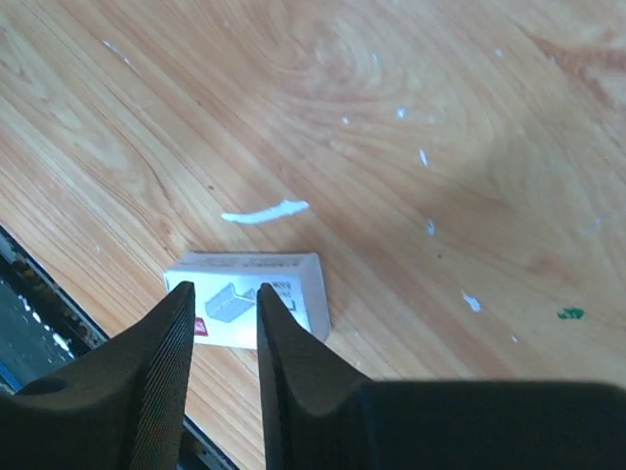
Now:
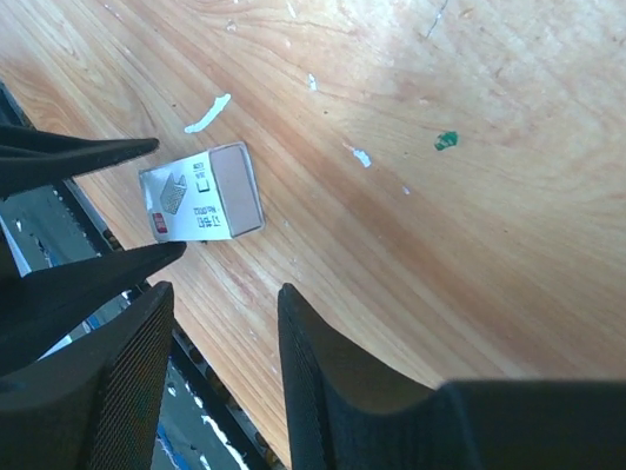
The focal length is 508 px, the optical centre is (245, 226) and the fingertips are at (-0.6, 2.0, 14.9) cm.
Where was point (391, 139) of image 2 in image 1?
[510, 298]
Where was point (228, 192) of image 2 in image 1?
[310, 310]
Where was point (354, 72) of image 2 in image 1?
[486, 235]
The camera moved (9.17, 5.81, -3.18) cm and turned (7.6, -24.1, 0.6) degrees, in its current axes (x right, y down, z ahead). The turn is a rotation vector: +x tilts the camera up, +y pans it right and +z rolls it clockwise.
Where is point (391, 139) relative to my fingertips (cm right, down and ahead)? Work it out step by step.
In image 1: (510, 298)
Lens distortion: small
With the camera's turn undone = (510, 298) rotated by (-7.6, 24.1, -0.6) degrees = (910, 412)
Disparity in x = 910 − 391 = 519 px
Pixels from centre = 910 − 245 = 665 px
Depth = (focal length × move right − pixels from centre × move ahead) / disparity = (508 × 9.17 − 665 × (-3.18)) / 519 = (4658.36 − (-2114.7)) / 519 = 6773.06 / 519 = 13.1 cm
Right of the camera = (x − centre x) × depth / focal length = (391 − 245) × 13.1 / 508 = 3.8 cm
Down from the camera = (y − centre y) × depth / focal length = (139 − 226) × 13.1 / 508 = -2.2 cm
From the fingertips = (right, down, depth) − fingertips = (3.8, -2.2, 13.1) − (-0.6, 2.0, 14.9) = (4.4, -4.2, -1.8) cm
Between the fingers? no
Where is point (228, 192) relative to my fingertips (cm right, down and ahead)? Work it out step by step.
In image 1: (310, 310)
Lens distortion: small
With the camera's turn undone = (310, 310) rotated by (-7.6, 24.1, -0.6) degrees = (564, 400)
Disparity in x = 564 − 228 = 336 px
Pixels from centre = 564 − 245 = 319 px
Depth = (focal length × move right − pixels from centre × move ahead) / disparity = (508 × 9.17 − 319 × (-3.18)) / 336 = (4658.36 − (-1014.42)) / 336 = 5672.78 / 336 = 16.9 cm
Right of the camera = (x − centre x) × depth / focal length = (228 − 245) × 16.9 / 508 = -0.6 cm
Down from the camera = (y − centre y) × depth / focal length = (192 − 226) × 16.9 / 508 = -1.1 cm
From the fingertips = (right, down, depth) − fingertips = (-0.6, -1.1, 16.9) − (-0.6, 2.0, 14.9) = (0.0, -3.1, 2.0) cm
Between the fingers? no
